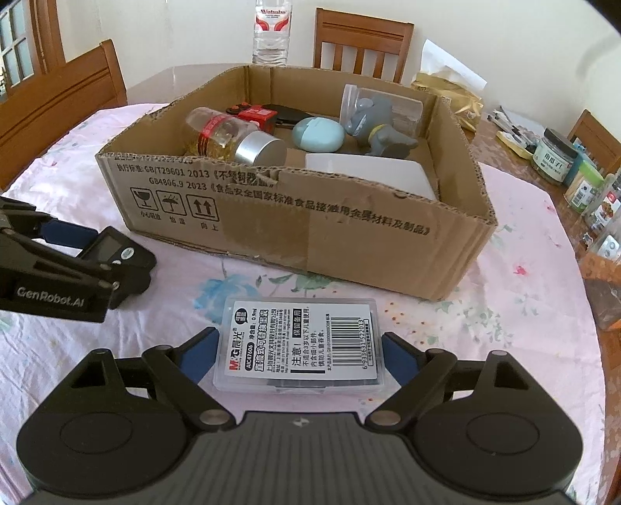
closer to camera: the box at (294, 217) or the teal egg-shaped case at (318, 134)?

The box

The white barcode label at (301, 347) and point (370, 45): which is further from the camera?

Point (370, 45)

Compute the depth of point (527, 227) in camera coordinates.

9.6 inches

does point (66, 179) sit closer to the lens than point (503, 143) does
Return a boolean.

True

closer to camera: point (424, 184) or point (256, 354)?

Point (256, 354)

